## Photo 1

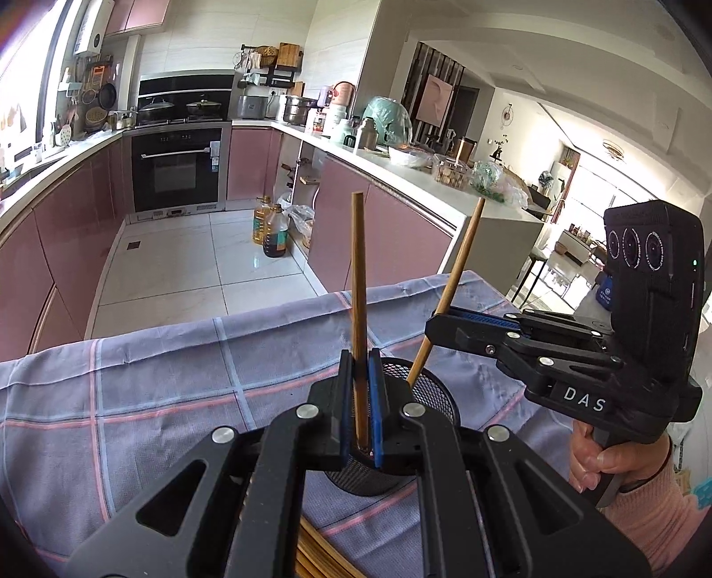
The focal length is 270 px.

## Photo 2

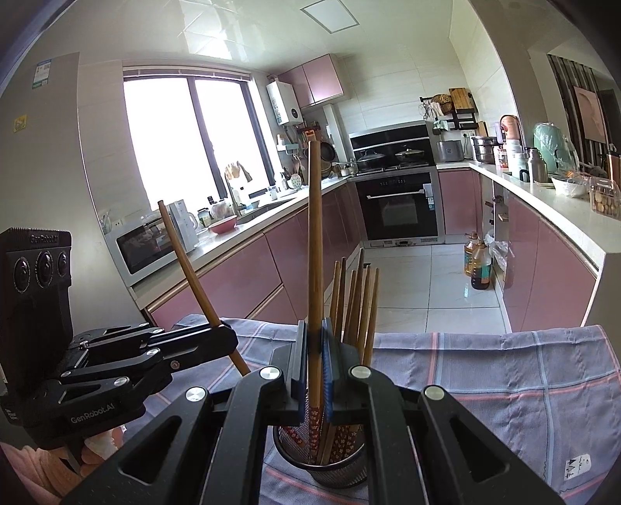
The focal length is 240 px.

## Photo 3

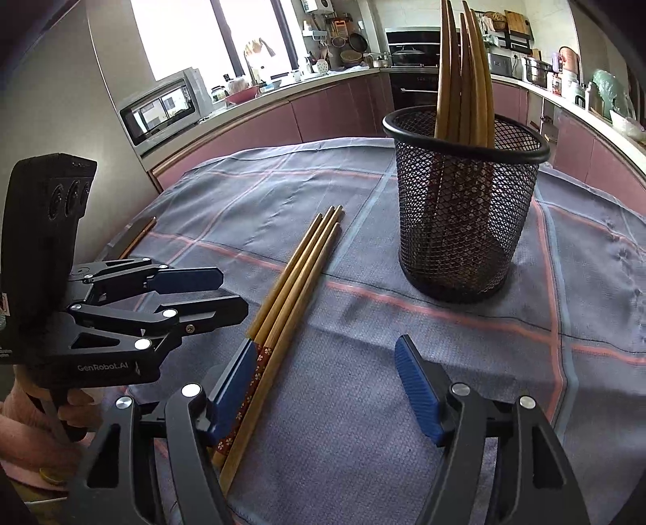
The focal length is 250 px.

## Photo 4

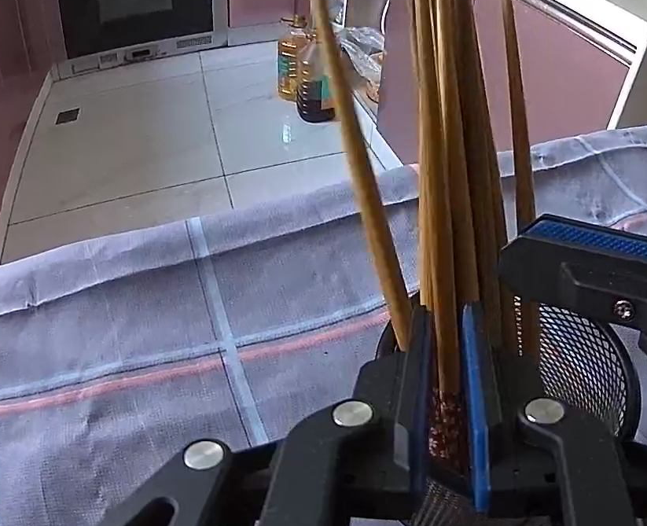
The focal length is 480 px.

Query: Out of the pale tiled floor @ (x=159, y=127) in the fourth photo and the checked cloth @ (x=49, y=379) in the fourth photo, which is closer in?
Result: checked cloth
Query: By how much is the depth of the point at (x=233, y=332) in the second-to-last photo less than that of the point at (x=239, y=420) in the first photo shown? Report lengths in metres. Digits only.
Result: 0.06
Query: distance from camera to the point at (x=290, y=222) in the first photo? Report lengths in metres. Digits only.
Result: 1.76
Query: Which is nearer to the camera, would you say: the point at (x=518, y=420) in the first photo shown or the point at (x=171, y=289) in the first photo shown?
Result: point at (x=518, y=420) in the first photo shown
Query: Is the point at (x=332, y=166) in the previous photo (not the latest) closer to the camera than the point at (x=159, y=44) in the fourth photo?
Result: yes
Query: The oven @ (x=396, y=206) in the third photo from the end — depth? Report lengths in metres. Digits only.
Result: 2.19
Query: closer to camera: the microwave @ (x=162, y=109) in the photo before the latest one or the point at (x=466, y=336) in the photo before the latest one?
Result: point at (x=466, y=336) in the photo before the latest one
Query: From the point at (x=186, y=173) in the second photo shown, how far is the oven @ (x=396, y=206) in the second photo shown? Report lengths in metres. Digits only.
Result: 1.90
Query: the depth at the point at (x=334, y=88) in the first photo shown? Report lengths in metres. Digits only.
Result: 1.37
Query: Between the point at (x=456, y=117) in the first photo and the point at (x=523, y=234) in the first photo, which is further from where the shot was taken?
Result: point at (x=456, y=117) in the first photo
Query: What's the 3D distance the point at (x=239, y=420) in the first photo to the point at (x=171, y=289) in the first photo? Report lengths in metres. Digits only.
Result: 1.41
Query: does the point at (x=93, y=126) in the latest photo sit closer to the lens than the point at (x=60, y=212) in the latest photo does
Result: no
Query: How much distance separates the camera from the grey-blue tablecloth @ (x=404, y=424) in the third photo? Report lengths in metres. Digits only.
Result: 0.10
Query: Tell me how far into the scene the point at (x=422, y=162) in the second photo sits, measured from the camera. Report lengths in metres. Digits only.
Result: 1.99
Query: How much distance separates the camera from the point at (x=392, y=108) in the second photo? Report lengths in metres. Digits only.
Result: 2.13
